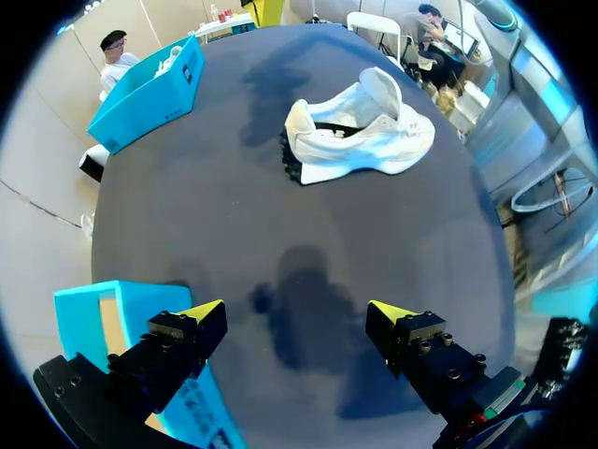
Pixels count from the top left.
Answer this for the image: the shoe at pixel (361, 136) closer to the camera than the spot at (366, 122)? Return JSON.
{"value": true}
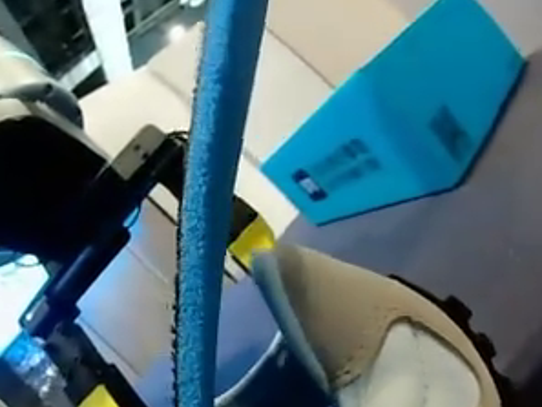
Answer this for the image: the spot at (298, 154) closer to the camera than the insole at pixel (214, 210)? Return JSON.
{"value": false}
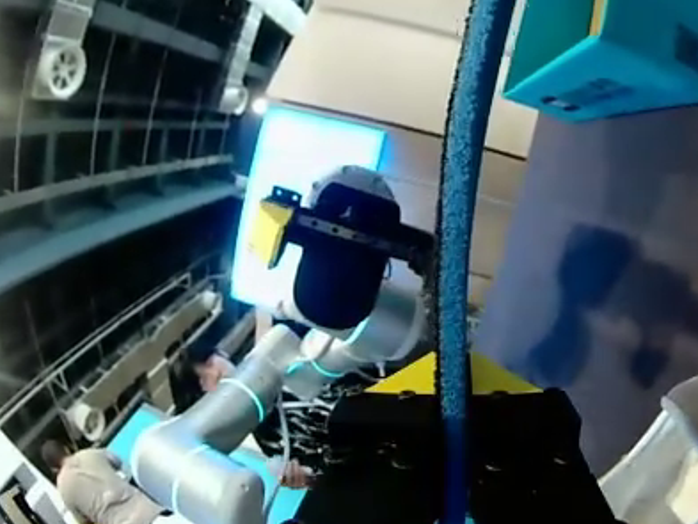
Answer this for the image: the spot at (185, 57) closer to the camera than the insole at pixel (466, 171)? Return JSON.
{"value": false}
